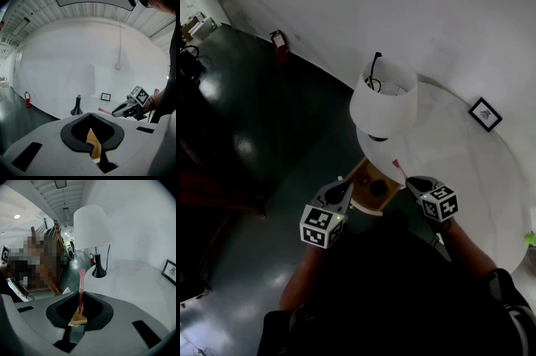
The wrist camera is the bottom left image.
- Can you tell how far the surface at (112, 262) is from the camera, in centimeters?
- The surface at (112, 262) sits about 46.1 centimeters away.
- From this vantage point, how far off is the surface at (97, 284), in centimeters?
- That's 28.7 centimeters.
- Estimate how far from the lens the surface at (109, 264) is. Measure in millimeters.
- Close to 449 millimeters.
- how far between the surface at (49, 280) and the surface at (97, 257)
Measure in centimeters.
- Roughly 101.2 centimeters in a straight line.
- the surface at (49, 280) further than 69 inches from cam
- No.
